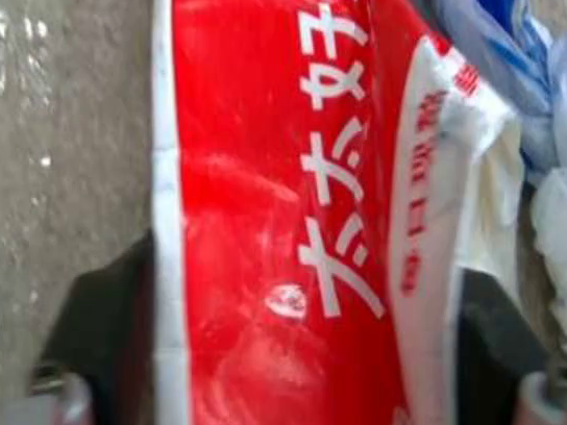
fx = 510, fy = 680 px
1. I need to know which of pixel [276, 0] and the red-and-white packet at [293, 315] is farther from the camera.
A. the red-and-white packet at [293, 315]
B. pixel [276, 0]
B
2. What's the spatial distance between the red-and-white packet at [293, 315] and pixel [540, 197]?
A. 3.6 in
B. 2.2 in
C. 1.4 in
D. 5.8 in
A
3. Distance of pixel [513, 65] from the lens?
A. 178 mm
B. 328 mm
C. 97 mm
A
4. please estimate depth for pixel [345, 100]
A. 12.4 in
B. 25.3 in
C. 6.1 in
C
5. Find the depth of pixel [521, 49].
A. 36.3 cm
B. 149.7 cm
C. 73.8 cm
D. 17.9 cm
D
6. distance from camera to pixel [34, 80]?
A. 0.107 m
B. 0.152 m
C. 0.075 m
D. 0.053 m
B
